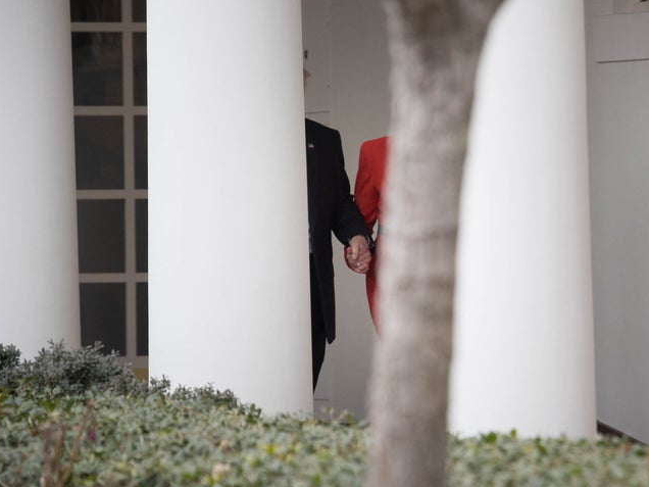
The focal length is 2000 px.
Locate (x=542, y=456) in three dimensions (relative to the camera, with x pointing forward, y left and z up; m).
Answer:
(5.91, -0.64, -0.63)

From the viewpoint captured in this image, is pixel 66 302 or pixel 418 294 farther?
pixel 66 302

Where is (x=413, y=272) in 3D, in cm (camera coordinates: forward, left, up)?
(453, -20, -6)

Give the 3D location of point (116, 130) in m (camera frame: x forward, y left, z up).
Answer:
(19.08, 1.98, 1.08)

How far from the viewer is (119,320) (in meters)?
18.9

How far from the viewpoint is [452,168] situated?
14.9ft

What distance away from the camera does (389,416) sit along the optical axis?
185 inches

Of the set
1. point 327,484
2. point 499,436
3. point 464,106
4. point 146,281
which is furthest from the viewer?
point 146,281

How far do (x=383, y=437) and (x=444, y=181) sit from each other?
648 millimetres

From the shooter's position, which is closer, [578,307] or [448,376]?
[448,376]

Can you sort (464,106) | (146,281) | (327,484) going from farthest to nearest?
(146,281) → (327,484) → (464,106)

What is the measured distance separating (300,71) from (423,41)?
5.81 meters

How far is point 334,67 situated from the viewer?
1673 cm

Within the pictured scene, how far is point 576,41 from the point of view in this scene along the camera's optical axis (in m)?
8.73

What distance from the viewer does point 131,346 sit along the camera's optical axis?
1920 cm

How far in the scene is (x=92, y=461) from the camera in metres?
6.90

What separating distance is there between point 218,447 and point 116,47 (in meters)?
12.6

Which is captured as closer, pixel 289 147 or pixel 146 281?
pixel 289 147

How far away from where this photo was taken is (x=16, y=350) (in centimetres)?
1048

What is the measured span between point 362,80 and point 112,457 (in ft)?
33.0

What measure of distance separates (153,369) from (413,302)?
5.58m

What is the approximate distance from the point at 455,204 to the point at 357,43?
40.3 ft

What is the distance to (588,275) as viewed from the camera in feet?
28.7
